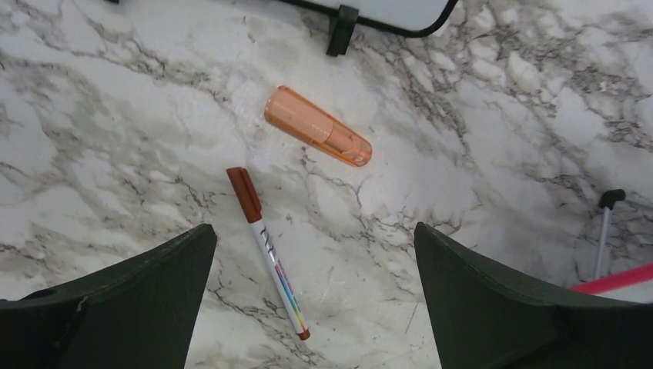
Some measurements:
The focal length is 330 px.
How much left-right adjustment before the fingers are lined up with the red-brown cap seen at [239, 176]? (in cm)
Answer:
left by 5.6 cm
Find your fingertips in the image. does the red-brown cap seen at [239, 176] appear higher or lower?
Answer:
higher
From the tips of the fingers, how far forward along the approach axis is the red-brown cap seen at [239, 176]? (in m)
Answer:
0.078 m
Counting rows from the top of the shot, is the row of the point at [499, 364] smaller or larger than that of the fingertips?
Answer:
larger
